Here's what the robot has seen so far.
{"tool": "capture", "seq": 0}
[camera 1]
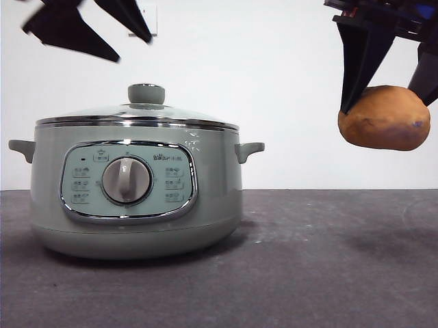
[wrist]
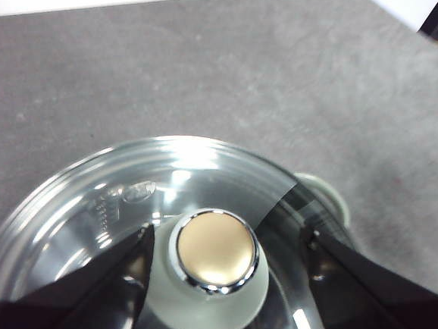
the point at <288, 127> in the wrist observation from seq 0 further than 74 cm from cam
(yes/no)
no
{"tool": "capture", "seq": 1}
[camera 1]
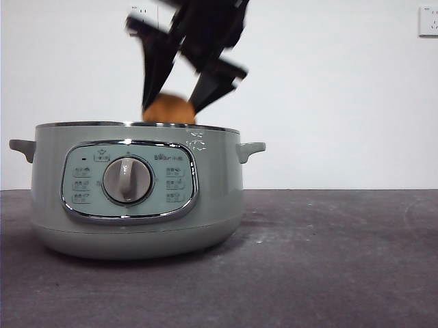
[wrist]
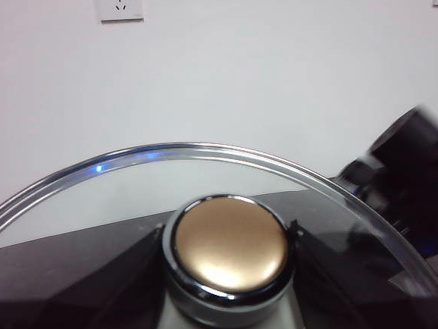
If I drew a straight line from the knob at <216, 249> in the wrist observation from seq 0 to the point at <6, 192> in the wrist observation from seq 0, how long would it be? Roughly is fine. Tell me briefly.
Around 31 cm.
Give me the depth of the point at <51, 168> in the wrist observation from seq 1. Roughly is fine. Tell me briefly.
78 cm from the camera.
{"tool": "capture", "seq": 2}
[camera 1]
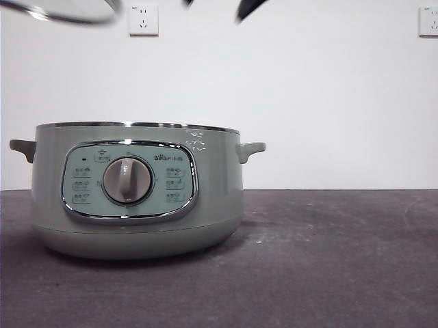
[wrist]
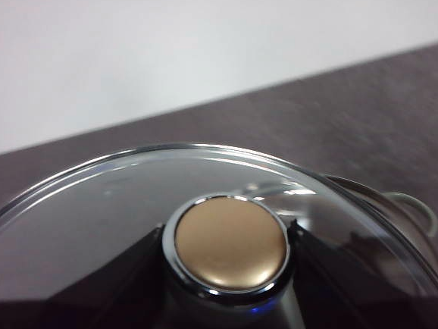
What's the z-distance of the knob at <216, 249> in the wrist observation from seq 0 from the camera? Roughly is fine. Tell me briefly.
17 cm from the camera.
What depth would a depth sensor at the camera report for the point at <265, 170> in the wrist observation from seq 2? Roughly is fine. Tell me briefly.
20 cm or so.
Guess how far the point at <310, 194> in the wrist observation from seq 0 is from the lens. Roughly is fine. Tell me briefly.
Roughly 28 cm.
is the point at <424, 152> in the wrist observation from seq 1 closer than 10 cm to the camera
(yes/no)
no
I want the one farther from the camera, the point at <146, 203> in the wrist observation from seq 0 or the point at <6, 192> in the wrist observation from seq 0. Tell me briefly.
The more distant is the point at <6, 192> in the wrist observation from seq 0.
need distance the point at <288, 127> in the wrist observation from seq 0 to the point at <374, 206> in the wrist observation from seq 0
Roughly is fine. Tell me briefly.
Approximately 17 cm.
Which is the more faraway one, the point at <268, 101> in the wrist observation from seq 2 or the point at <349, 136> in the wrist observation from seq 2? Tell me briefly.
That would be the point at <268, 101> in the wrist observation from seq 2.
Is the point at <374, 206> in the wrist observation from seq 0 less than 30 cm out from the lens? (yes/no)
no
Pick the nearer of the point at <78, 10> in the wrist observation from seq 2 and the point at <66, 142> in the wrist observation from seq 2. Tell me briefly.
Should be the point at <78, 10> in the wrist observation from seq 2.
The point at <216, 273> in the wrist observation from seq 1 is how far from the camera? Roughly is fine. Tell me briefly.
10 cm.
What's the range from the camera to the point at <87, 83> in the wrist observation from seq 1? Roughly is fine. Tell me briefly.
That's 73 cm.
